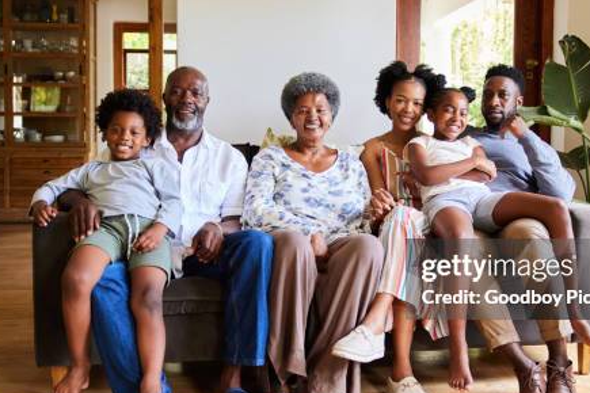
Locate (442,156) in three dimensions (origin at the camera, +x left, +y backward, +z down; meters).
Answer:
(-0.55, -2.54, -0.15)

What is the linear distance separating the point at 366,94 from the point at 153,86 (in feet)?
12.4

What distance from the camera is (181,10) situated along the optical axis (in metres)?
3.55

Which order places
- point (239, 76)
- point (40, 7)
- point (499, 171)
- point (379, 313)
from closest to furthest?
point (379, 313)
point (499, 171)
point (239, 76)
point (40, 7)

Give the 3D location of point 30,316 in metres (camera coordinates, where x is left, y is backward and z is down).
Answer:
(1.31, -3.50, 0.59)

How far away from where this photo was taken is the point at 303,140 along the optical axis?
256 cm

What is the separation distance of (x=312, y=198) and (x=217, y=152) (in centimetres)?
43

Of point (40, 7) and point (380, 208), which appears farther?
point (40, 7)

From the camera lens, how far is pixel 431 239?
93.1 inches

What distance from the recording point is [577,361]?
267 centimetres

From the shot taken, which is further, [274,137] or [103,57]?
[103,57]

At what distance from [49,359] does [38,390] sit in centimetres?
26

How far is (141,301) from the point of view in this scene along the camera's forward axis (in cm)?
209

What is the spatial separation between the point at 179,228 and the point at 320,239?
0.50 m

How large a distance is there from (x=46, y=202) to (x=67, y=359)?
0.52 metres

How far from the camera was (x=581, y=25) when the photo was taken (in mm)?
3852

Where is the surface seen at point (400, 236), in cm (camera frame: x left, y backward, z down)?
(-36, -230, 13)

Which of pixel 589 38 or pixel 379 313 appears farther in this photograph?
pixel 589 38

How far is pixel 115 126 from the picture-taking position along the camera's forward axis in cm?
239

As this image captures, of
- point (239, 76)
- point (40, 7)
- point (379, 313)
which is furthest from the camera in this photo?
point (40, 7)

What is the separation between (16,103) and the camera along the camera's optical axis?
23.0 ft

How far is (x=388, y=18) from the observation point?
12.1ft

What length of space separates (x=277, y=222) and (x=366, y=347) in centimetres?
54
